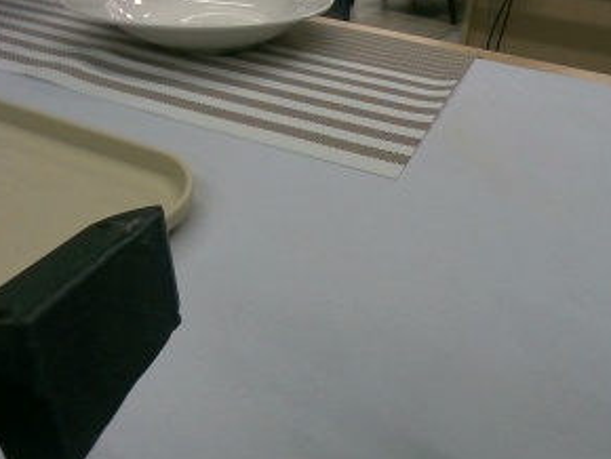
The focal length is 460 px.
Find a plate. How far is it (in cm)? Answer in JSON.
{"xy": [190, 13], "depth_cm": 41.7}
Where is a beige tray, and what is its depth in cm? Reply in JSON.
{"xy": [28, 175], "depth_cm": 21.3}
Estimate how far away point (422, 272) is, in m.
0.188
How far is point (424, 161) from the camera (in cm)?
25.8
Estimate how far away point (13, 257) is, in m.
0.172
